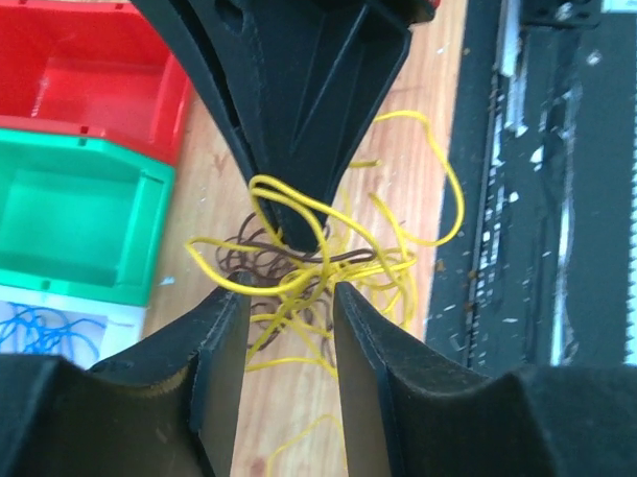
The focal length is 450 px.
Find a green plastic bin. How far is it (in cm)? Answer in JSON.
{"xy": [43, 208], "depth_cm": 42.5}
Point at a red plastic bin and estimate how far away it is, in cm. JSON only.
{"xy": [74, 72], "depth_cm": 45.2}
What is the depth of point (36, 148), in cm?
36.1
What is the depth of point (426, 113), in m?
0.411
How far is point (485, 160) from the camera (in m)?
0.400
